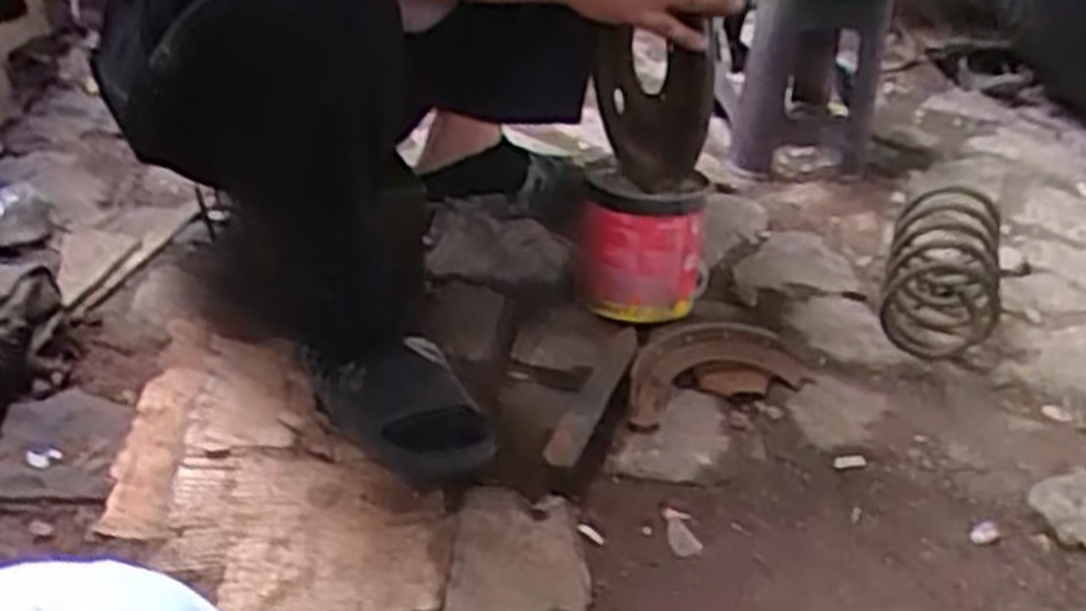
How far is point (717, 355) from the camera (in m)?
1.198
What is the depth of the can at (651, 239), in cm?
127.2
